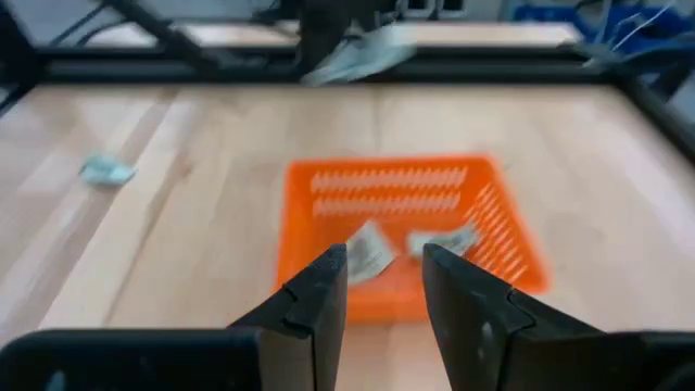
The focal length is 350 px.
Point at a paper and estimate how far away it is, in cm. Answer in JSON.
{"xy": [370, 253], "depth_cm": 25.6}
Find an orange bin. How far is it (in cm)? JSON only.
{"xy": [416, 193], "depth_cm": 27.8}
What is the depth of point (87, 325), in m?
0.23
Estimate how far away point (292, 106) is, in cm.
40.4
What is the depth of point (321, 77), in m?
0.43
